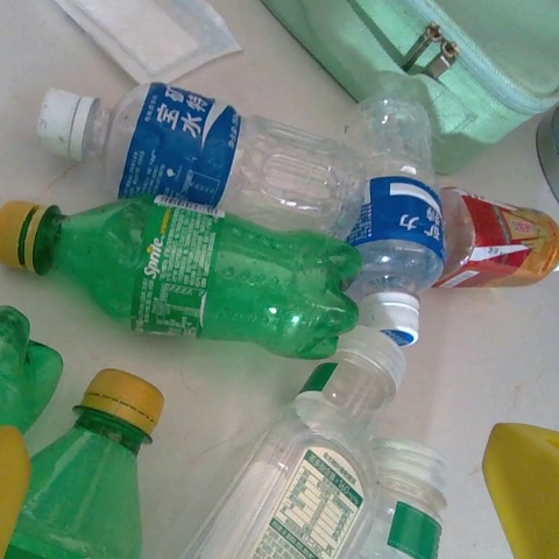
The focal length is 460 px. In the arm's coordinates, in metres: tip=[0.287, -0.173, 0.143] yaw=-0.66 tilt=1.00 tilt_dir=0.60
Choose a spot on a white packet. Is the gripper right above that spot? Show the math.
White packet: at (160, 40)
Going straight down, the gripper lands at: (130, 485)
Gap right in the picture ≈ -0.013 m, after correcting for the viewing angle (in raw pixels, the point is right of the landing spot)
Gap up in the picture ≈ 0.272 m
Picture right, in the arm's axes = (cos(yaw), sin(yaw)) = (cos(-0.66), sin(-0.66)) = (0.790, -0.613)
Picture up, in the arm's axes = (-sin(yaw), cos(yaw)) = (0.613, 0.790)
Move = gap right * picture right + gap up * picture up = -0.013 * (0.790, -0.613) + 0.272 * (0.613, 0.790) = (0.156, 0.223) m
New position = tip + move = (0.287, -0.173) + (0.156, 0.223) = (0.443, 0.050) m
Length of the move = sqrt(0.156^2 + 0.223^2) = 0.272 m
Lined up (within 0.02 m)? 0.272 >= 0.02, so no
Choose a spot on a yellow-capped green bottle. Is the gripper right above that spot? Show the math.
Yellow-capped green bottle: at (172, 267)
Going straight down, the gripper lands at: (130, 485)
Gap right in the picture ≈ -0.002 m
Gap up in the picture ≈ 0.077 m
Picture right, in the arm's axes = (cos(yaw), sin(yaw)) = (cos(-0.66), sin(-0.66)) = (0.790, -0.613)
Picture up, in the arm's axes = (-sin(yaw), cos(yaw)) = (0.613, 0.790)
Move = gap right * picture right + gap up * picture up = -0.002 * (0.790, -0.613) + 0.077 * (0.613, 0.790) = (0.046, 0.062) m
New position = tip + move = (0.287, -0.173) + (0.046, 0.062) = (0.333, -0.111) m
Length of the move = sqrt(0.046^2 + 0.062^2) = 0.077 m
Lined up (within 0.02 m)? 0.077 >= 0.02, so no
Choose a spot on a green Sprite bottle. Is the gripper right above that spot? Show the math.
Green Sprite bottle: at (82, 509)
Going straight down, the gripper lands at: (130, 485)
Gap right in the picture ≈ -0.023 m
Gap up in the picture ≈ -0.010 m
Picture right, in the arm's axes = (cos(yaw), sin(yaw)) = (cos(-0.66), sin(-0.66)) = (0.790, -0.613)
Picture up, in the arm's axes = (-sin(yaw), cos(yaw)) = (0.613, 0.790)
Move = gap right * picture right + gap up * picture up = -0.023 * (0.790, -0.613) + (-0.010) * (0.613, 0.790) = (-0.024, 0.006) m
New position = tip + move = (0.287, -0.173) + (-0.024, 0.006) = (0.263, -0.167) m
Length of the move = sqrt((-0.024)^2 + 0.006^2) = 0.025 m
Lined up (within 0.02 m)? 0.025 >= 0.02, so no
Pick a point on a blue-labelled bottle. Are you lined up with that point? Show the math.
Blue-labelled bottle: at (170, 140)
Going straight down, the gripper lands at: (130, 485)
Gap right in the picture ≈ -0.010 m, after correcting for the viewing angle (in raw pixels, the point is right of the landing spot)
Gap up in the picture ≈ 0.138 m
Picture right, in the arm's axes = (cos(yaw), sin(yaw)) = (cos(-0.66), sin(-0.66)) = (0.790, -0.613)
Picture up, in the arm's axes = (-sin(yaw), cos(yaw)) = (0.613, 0.790)
Move = gap right * picture right + gap up * picture up = -0.010 * (0.790, -0.613) + 0.138 * (0.613, 0.790) = (0.077, 0.115) m
New position = tip + move = (0.287, -0.173) + (0.077, 0.115) = (0.364, -0.058) m
Length of the move = sqrt(0.077^2 + 0.115^2) = 0.138 m
Lined up (within 0.02 m)? 0.138 >= 0.02, so no
